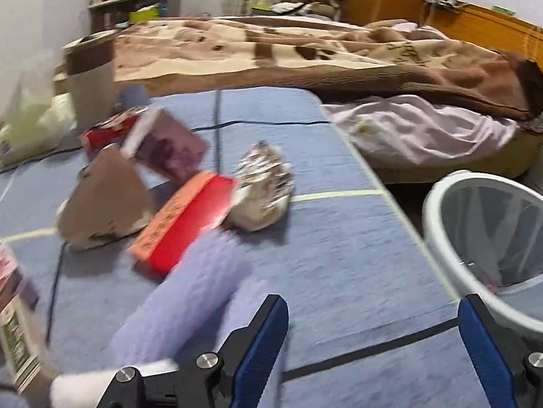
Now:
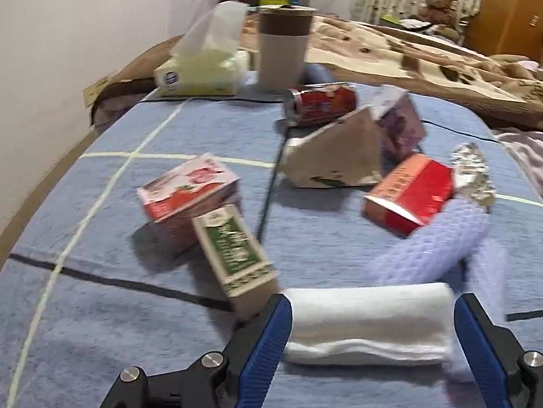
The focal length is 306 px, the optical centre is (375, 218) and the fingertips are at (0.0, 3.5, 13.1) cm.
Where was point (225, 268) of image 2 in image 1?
[13, 365]
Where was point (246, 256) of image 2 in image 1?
[23, 352]
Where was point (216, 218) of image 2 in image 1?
[7, 313]
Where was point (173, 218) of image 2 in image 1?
out of view
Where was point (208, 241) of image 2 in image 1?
[4, 340]
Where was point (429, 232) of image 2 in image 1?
[163, 292]
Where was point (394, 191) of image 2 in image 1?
[157, 234]
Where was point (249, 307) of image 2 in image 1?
[37, 398]
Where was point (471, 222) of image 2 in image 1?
[216, 265]
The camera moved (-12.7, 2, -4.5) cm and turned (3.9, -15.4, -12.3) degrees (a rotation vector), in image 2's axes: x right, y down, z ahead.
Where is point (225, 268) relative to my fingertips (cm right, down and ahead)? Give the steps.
Same point in image 1: (13, 365)
Lens distortion: too large to triangulate
Depth by eye ≈ 15.8 cm
Right of the camera ≈ -8.6 cm
Down from the camera ≈ 2.8 cm
Offset = (right, down, depth) - fingertips = (-8.6, 2.8, 15.8) - (0.0, 3.5, 13.1) = (-8.6, -0.7, 2.7) cm
Between the fingers? no
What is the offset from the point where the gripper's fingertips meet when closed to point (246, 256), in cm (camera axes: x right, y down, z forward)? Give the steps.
Same point in image 1: (23, 352)
Lens distortion: too large to triangulate
Depth by eye ≈ 16.7 cm
Right of the camera ≈ -7.5 cm
Down from the camera ≈ 2.2 cm
Offset = (right, down, depth) - fingertips = (-7.5, 2.2, 16.7) - (0.0, 3.5, 13.1) = (-7.5, -1.3, 3.6) cm
Between the fingers? no
